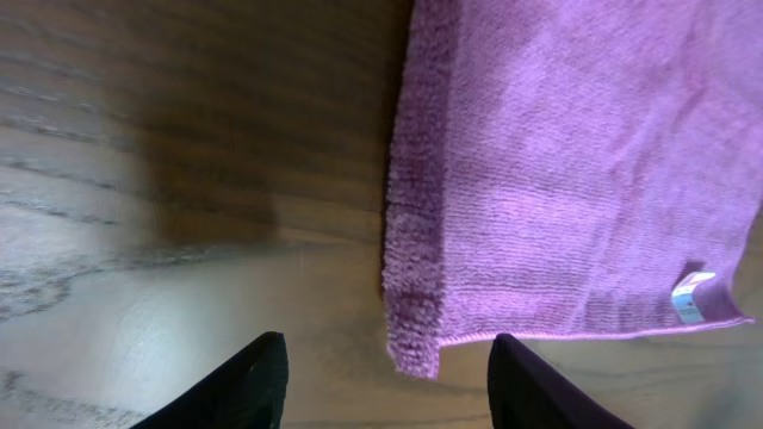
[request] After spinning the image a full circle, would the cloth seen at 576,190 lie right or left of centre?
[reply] right
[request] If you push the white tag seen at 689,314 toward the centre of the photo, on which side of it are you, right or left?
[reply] right
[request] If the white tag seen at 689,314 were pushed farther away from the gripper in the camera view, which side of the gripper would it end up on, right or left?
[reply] right
